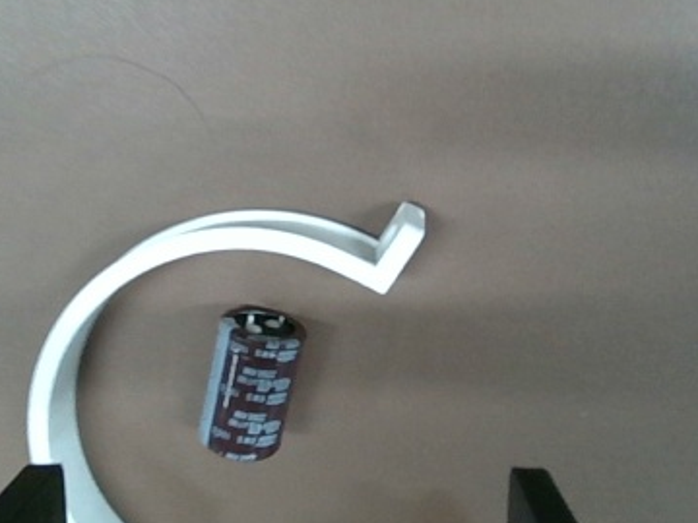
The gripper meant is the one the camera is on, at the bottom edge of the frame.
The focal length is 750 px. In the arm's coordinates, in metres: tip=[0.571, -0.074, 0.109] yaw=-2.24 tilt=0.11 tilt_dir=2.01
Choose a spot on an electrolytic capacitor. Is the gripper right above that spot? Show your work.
Electrolytic capacitor: pixel (254, 384)
Where the gripper would land: (321, 337)
Error right in the image: about -0.020 m
Error up in the image: about -0.007 m
Image right, in the arm's axes = (cos(yaw), sin(yaw)) = (cos(-2.24), sin(-2.24)) = (-0.620, -0.784)
Image up, in the arm's axes = (-sin(yaw), cos(yaw)) = (0.784, -0.620)
Move = error right * image right + error up * image up = -0.020 * (-0.620, -0.784) + (-0.007) * (0.784, -0.620) = (0.007, 0.020) m
New position = tip + move = (0.571, -0.074) + (0.007, 0.020) = (0.578, -0.054) m
Distance to move = sqrt(0.007^2 + 0.020^2) = 0.021 m
Lined up (within 0.02 m)? 0.021 >= 0.02, so no
